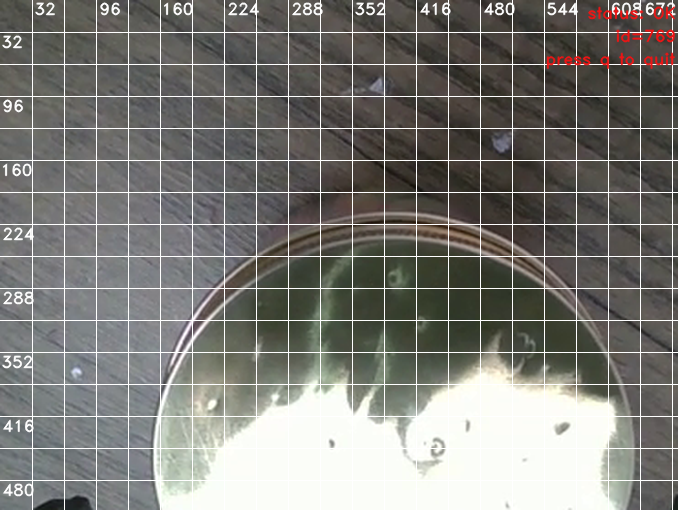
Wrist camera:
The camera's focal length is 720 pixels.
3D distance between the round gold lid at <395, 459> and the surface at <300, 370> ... 2.2 cm
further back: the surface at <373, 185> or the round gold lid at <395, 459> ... the surface at <373, 185>
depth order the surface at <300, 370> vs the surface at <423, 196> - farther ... the surface at <423, 196>
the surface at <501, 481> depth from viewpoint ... 11.9 cm
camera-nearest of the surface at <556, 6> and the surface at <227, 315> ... the surface at <227, 315>
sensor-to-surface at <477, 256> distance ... 11.6 cm
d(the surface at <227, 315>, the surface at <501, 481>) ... 5.4 cm
